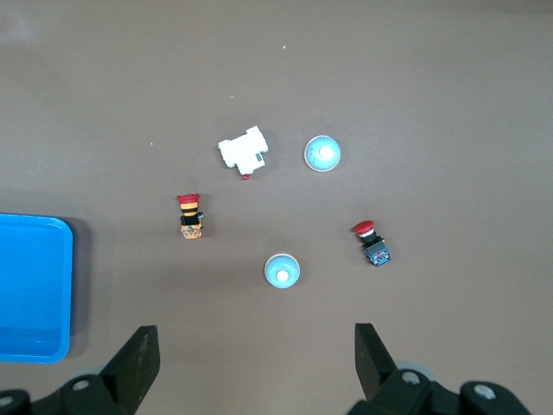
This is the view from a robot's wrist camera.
(1) Identify the one closer to the camera: the spot at pixel [156, 215] or the spot at pixel [103, 372].
a) the spot at pixel [103, 372] b) the spot at pixel [156, 215]
Solution: a) the spot at pixel [103, 372]
(2) Quick one: the spot at pixel [266, 206] or the spot at pixel [85, 378], which is farther out from the camera?
a) the spot at pixel [85, 378] b) the spot at pixel [266, 206]
Solution: b) the spot at pixel [266, 206]
(3) What's the depth of the spot at pixel [458, 234] in this frame?
a) 114.0 cm b) 61.6 cm c) 18.0 cm d) 33.2 cm
Solution: b) 61.6 cm
(4) Checking: how far is the spot at pixel [255, 226] from my camera right now?
a) 61.2 cm b) 30.2 cm
Solution: a) 61.2 cm
(5) Check whether the distance from the camera to the spot at pixel [228, 348] is below 30 cm.
a) Yes b) No
Solution: b) No
(6) Estimate, in the real 3D scene, the distance from the spot at pixel [458, 234] to the spot at pixel [156, 215].
a) 37.5 cm b) 55.6 cm
Solution: b) 55.6 cm
